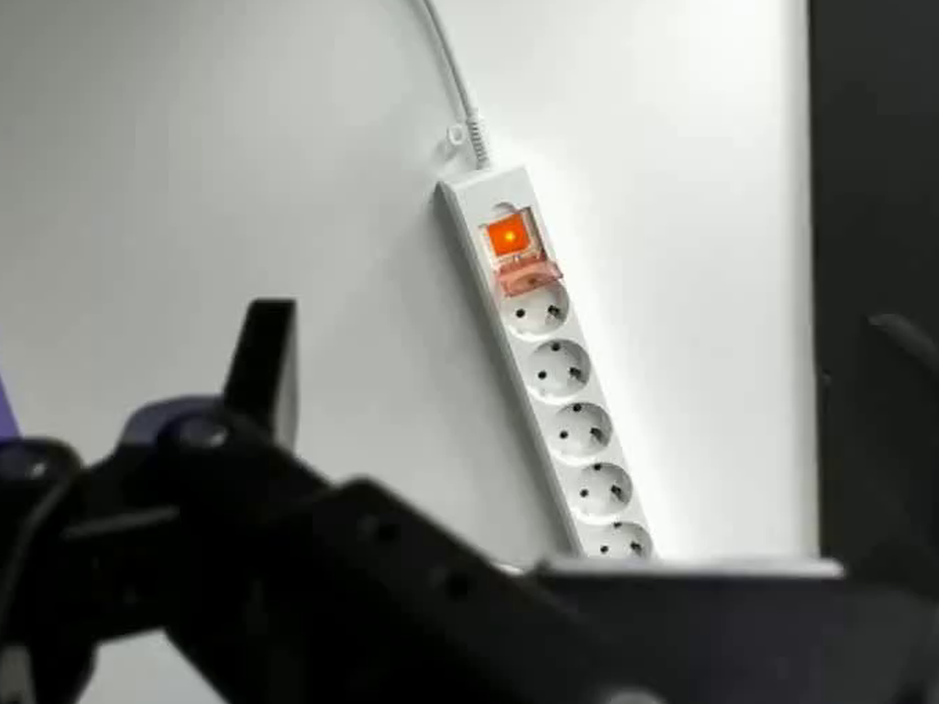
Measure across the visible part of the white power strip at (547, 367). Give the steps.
Real span ≈ 5.2 cm
Edge pixels: (511, 381), (588, 353)
Span in the image = √((588 - 511)² + (381 - 353)²) = 82 px
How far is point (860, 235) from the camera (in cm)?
64.0
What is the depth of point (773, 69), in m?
0.617
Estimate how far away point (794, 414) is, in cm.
66.6
